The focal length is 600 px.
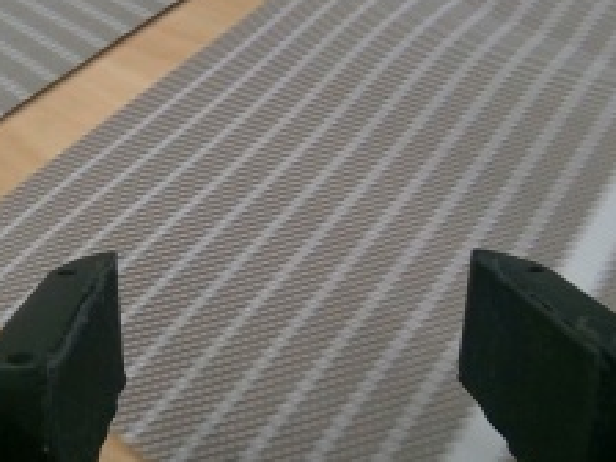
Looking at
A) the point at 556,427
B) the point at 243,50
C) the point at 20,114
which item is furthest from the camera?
the point at 243,50

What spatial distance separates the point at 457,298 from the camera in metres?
0.181

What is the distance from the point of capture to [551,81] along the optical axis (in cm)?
24.5

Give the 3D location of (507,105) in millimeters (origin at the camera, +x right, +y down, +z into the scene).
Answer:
(74, -47, 234)

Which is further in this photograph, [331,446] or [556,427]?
[331,446]

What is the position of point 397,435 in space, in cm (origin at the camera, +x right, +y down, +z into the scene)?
(2.2, 5.2, 15.4)

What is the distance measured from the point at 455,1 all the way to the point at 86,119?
168 millimetres

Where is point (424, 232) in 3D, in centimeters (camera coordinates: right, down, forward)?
(3.6, 0.1, 19.5)

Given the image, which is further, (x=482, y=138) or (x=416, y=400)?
(x=482, y=138)

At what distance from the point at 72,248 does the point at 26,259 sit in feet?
0.047

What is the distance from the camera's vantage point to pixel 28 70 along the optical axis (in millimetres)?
225

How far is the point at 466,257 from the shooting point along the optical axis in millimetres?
191

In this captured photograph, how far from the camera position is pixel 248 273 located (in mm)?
179

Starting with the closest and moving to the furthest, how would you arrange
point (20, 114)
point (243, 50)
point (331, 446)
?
1. point (331, 446)
2. point (20, 114)
3. point (243, 50)

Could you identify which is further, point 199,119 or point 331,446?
point 199,119

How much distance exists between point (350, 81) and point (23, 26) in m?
0.138

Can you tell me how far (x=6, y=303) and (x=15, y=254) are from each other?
0.017 metres

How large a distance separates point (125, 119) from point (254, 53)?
0.061m

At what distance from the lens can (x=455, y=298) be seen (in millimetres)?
181

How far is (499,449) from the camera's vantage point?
15.5 centimetres

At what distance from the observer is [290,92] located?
0.229 metres

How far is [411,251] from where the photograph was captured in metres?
0.190

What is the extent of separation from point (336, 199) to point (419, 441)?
0.081 metres
